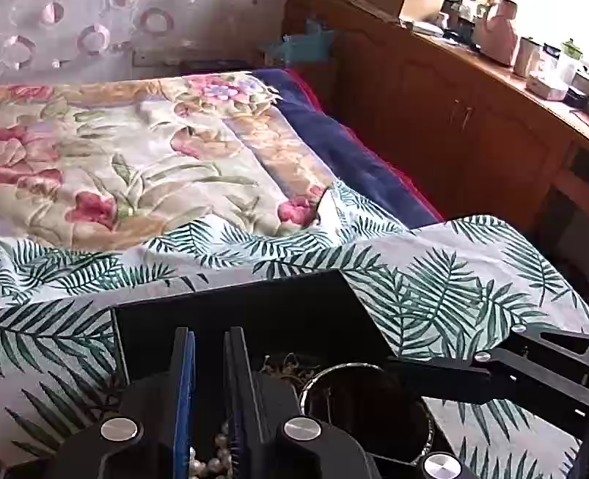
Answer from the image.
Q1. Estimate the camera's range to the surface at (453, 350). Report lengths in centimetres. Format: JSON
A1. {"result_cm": 30.6}

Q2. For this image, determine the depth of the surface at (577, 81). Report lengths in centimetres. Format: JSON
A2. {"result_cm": 133.4}

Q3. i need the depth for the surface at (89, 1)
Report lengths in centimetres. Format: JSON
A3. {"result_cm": 154.0}

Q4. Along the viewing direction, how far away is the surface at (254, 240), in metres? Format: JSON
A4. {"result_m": 0.772}

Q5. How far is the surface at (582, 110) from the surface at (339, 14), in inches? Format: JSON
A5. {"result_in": 41.9}

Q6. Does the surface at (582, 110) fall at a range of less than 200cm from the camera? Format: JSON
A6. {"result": true}

